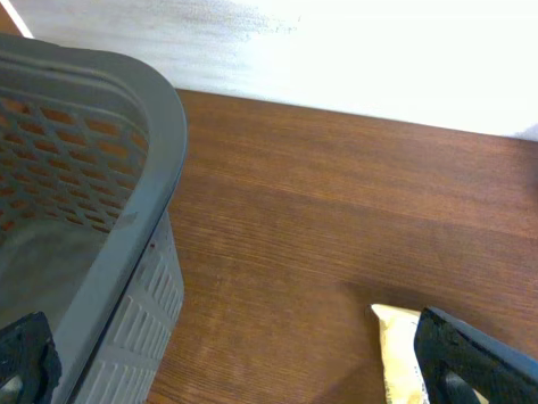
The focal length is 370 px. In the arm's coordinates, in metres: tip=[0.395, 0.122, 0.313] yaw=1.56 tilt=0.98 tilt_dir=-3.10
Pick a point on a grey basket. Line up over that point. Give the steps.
Grey basket: pixel (29, 131)
Where the gripper would land: (257, 393)
Error right in the image ≈ -0.174 m
Error up in the image ≈ 0.174 m
Image right, in the arm's axes = (cos(yaw), sin(yaw)) = (cos(1.56), sin(1.56)) = (0.011, 1.000)
Image up, in the arm's axes = (-sin(yaw), cos(yaw)) = (-1.000, 0.011)
Move = error right × image right + error up × image up = -0.174 × (0.011, 1.000) + 0.174 × (-1.000, 0.011) = (-0.176, -0.172) m
Goal = tip + move = (0.395, 0.122) + (-0.176, -0.172) = (0.219, -0.050) m
Length of the move = √((-0.176)² + (-0.172)²) = 0.246 m
Lined up before the move (within 0.02 m)? 0.246 ≥ 0.02, so no
